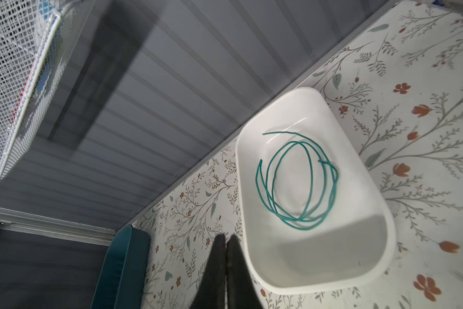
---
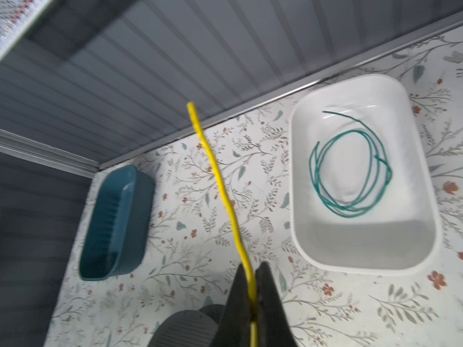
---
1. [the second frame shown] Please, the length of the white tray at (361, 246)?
It measures roughly 24.5 cm.
